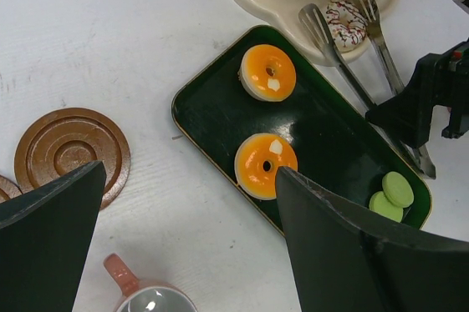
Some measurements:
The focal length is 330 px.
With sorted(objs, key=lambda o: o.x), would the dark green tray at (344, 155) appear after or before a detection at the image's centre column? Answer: After.
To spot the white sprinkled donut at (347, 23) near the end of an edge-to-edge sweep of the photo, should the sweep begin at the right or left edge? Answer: Left.
